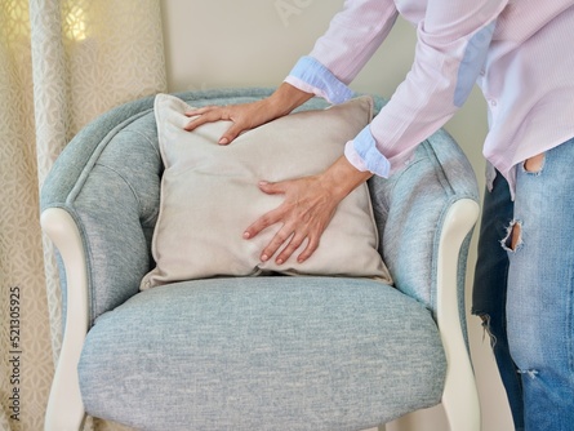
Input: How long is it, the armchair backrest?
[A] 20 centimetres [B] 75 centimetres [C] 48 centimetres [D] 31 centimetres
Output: B
